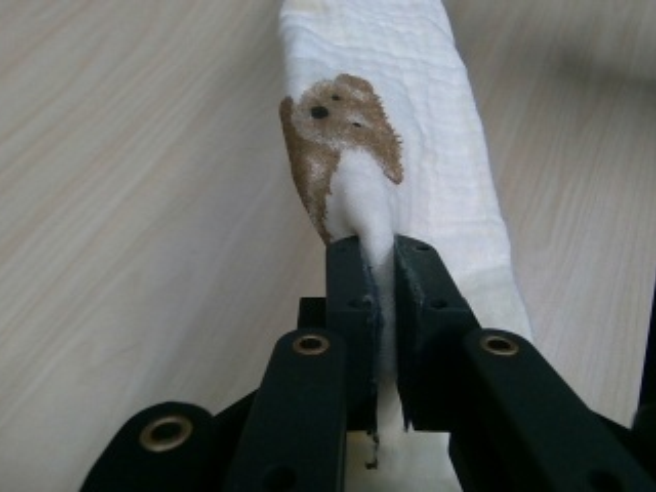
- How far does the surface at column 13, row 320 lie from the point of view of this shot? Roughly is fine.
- approximately 21cm
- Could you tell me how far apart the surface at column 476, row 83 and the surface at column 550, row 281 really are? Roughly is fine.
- approximately 15cm
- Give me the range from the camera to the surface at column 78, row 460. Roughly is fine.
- approximately 19cm
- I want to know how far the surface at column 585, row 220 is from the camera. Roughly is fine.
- approximately 27cm
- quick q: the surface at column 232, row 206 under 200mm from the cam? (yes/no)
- no
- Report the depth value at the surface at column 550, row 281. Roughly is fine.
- approximately 25cm
